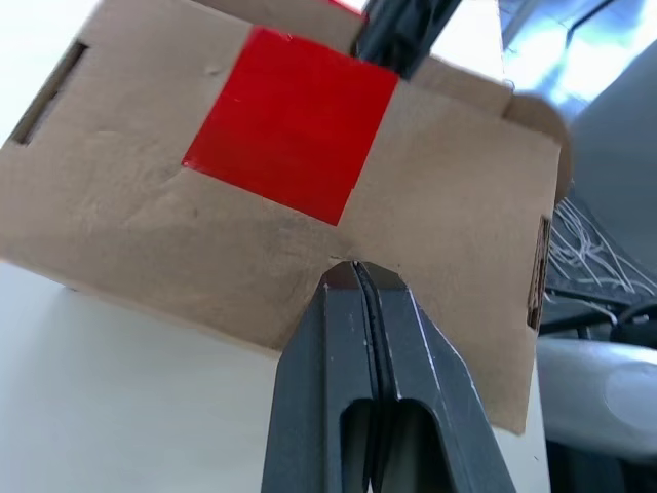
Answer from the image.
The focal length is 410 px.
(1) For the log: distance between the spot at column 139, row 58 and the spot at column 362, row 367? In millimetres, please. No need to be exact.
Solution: Approx. 107 millimeters
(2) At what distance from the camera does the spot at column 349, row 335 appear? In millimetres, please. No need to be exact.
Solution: Approx. 66 millimeters
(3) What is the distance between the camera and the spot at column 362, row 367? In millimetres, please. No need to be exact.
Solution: Approx. 61 millimeters
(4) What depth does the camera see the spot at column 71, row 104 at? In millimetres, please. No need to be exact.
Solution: Approx. 108 millimeters
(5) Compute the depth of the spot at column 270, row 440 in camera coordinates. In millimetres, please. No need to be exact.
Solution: Approx. 59 millimeters
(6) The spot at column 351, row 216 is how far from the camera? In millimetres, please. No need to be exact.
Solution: Approx. 109 millimeters
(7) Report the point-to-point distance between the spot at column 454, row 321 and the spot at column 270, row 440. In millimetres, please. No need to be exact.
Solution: Approx. 64 millimeters
